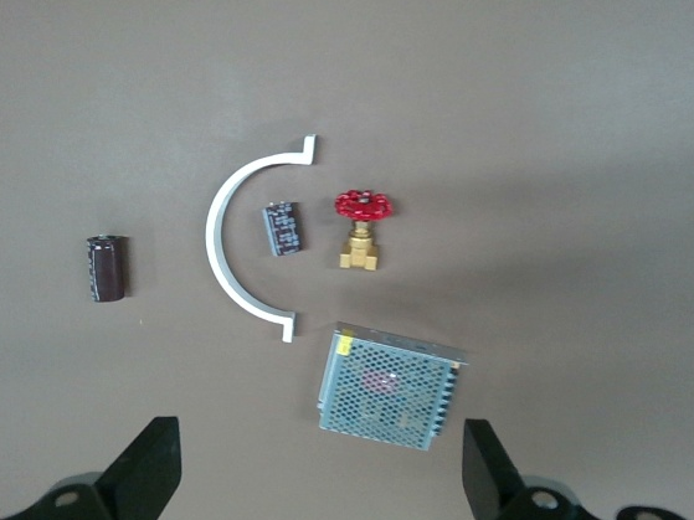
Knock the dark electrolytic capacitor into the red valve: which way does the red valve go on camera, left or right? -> Right.
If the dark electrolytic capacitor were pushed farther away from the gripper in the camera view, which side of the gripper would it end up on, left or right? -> Left.
